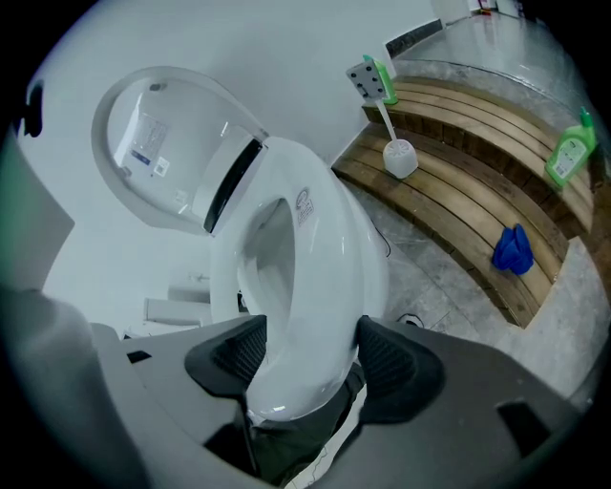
Question: How far is the surface at (213, 198) from me, looking through this camera?
1) 0.172 m
2) 0.371 m
3) 0.079 m
4) 0.804 m
Answer: 2)

Question: I wonder if the surface at (428, 243) is further away from the camera than the surface at (184, 243).
1) No
2) Yes
Answer: 1)

Question: From the camera, how far is the surface at (313, 132)?
1) 0.112 m
2) 0.191 m
3) 0.327 m
4) 0.559 m
Answer: 4)

Question: How far from the camera would you say the surface at (341, 129) is?
1) 0.599 m
2) 1.032 m
3) 1.779 m
Answer: 1)

Question: Roughly how far is the surface at (418, 214) from the surface at (313, 132) in the actual scene?
1) 0.560 m
2) 0.971 m
3) 2.924 m
4) 1.685 m
Answer: 1)

Question: Distance between the surface at (385, 161) and the surface at (341, 129) please
1) 0.144 m
2) 0.312 m
Answer: 2)

Question: If I drew a straight line from the surface at (428, 243) to the surface at (213, 198), how long would it be?
1) 0.391 m
2) 0.757 m
Answer: 2)

